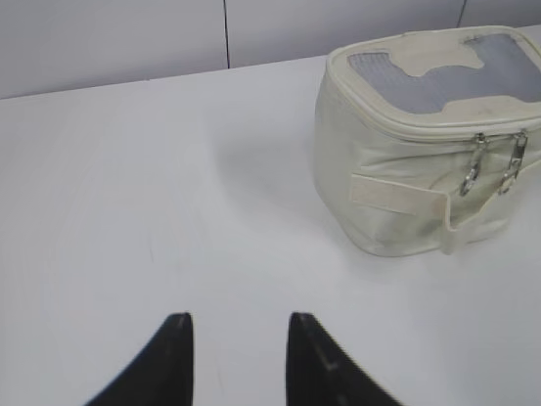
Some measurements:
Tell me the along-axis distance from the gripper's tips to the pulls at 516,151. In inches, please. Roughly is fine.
9
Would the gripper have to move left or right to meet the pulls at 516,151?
right
